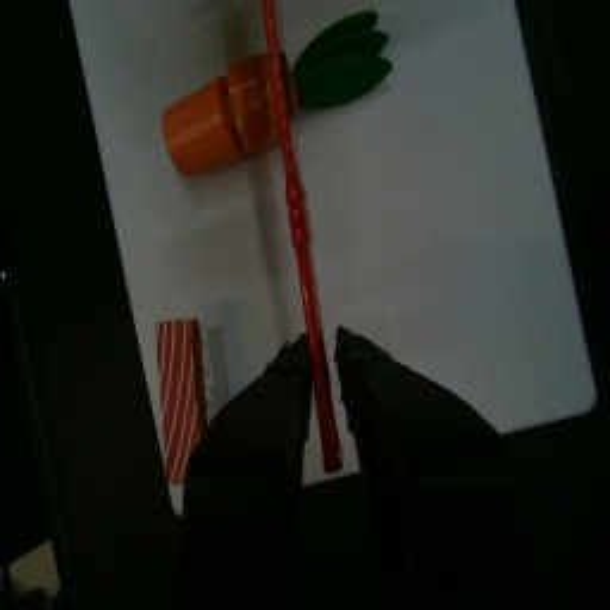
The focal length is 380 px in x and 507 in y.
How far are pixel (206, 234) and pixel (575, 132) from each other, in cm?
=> 22.1 centimetres or so.
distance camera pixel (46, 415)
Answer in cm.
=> Pixel (46, 415) sits about 26.9 centimetres away.
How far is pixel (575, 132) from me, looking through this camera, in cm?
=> Close to 20.5 centimetres.
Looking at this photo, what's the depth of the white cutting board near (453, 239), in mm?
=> 216 millimetres or so.
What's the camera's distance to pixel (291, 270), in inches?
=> Depth: 9.2 inches.
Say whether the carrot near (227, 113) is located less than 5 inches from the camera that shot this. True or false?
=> False
